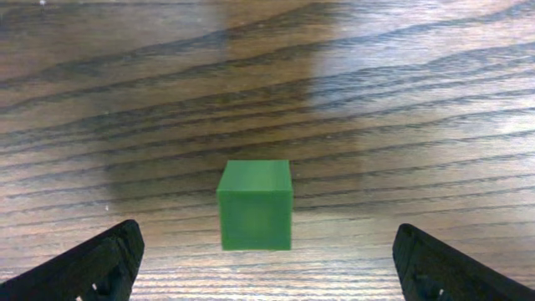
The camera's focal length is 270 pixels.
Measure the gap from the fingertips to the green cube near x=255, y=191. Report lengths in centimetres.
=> about 1.8 centimetres
